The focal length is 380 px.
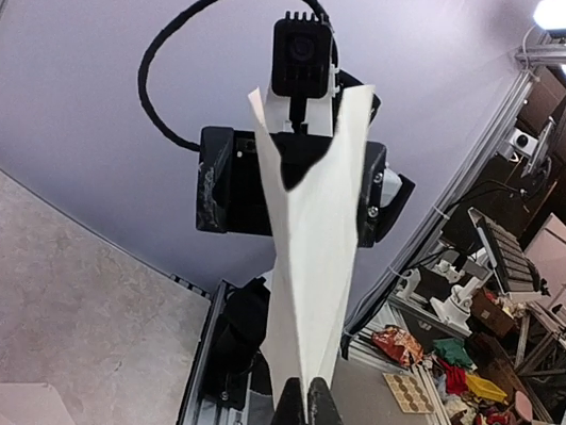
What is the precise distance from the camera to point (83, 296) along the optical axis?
51.0cm

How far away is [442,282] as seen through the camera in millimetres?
1301

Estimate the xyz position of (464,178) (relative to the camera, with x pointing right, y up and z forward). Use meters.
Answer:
(0.354, 0.066, 0.675)

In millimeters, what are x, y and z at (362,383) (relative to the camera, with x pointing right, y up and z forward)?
(158, -349, 701)

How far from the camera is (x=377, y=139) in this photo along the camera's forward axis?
0.67 m

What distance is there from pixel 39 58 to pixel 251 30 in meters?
0.44

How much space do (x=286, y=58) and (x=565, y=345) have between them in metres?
3.26

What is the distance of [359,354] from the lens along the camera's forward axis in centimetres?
79.7

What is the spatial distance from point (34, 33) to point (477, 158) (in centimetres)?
92.8

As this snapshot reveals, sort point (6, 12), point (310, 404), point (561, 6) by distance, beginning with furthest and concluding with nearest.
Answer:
point (6, 12) > point (561, 6) > point (310, 404)

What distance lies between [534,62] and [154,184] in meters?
0.78

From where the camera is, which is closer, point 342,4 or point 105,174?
point 342,4

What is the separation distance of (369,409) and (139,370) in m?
0.43

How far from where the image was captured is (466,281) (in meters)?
1.26

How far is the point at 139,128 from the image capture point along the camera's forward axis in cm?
66.0

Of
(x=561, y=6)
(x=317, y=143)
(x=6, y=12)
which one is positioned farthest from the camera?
(x=6, y=12)

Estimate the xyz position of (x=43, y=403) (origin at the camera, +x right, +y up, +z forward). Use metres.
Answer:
(-0.273, -0.215, 0.327)

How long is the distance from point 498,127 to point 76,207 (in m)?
0.87

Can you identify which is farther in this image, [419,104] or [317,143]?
[419,104]

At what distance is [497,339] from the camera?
2.93m

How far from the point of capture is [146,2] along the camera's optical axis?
0.58 m

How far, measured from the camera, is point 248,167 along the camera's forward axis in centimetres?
23.8

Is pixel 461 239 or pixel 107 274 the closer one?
pixel 107 274
